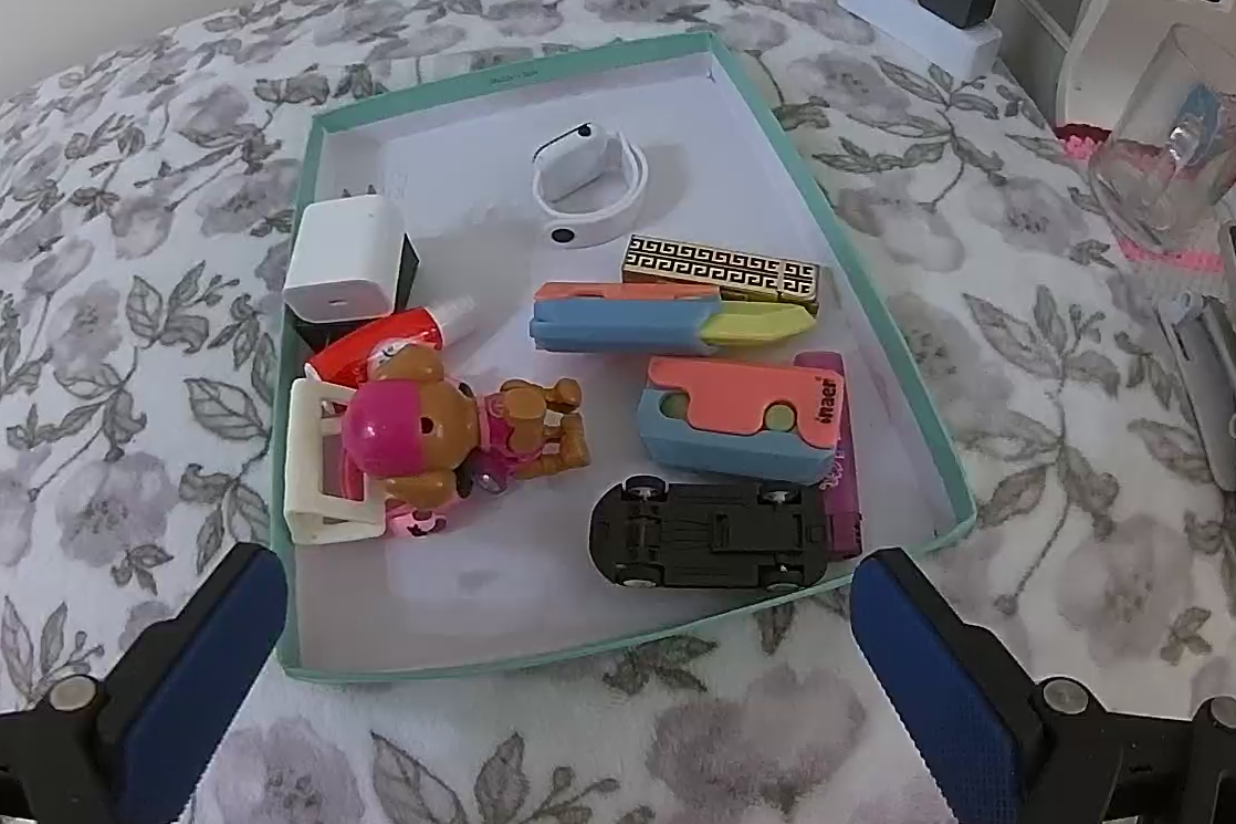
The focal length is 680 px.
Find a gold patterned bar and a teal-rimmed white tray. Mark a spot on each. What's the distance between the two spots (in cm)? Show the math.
Gold patterned bar: at (723, 270), depth ≈ 26.6 cm
Teal-rimmed white tray: at (905, 389), depth ≈ 22.4 cm
Difference across the image ≈ 7.6 cm
Depth difference = 26.6 - 22.4 = 4.2 cm
Straight-line distance = √(difference across the image² + depth difference²) = √(7.6² + 4.2²) = 8.7 cm
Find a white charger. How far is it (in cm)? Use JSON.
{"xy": [344, 273], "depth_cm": 24.0}
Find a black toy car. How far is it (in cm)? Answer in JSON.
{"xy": [712, 530], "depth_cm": 20.0}
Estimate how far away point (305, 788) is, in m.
0.187
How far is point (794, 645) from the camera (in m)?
0.199
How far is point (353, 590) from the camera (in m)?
0.227
